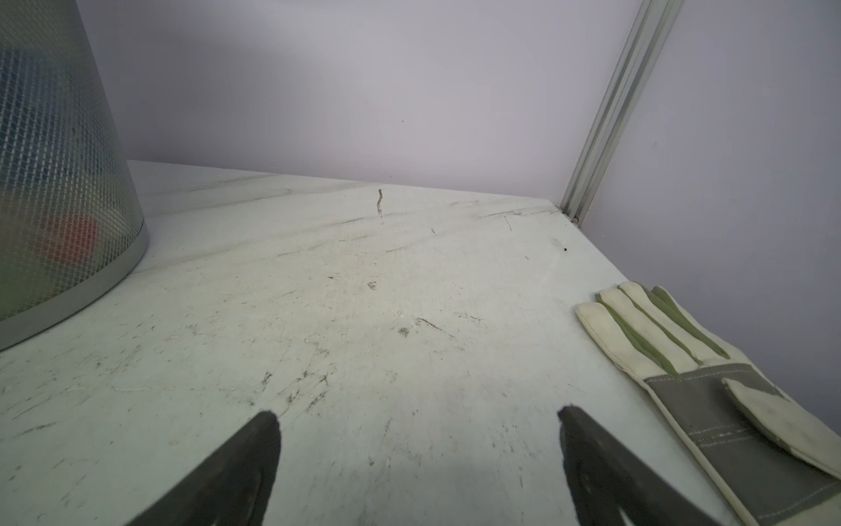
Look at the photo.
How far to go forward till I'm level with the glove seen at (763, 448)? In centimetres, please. 4.9
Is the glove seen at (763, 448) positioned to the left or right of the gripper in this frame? right
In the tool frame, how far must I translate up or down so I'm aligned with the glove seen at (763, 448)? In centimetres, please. down: 9.5
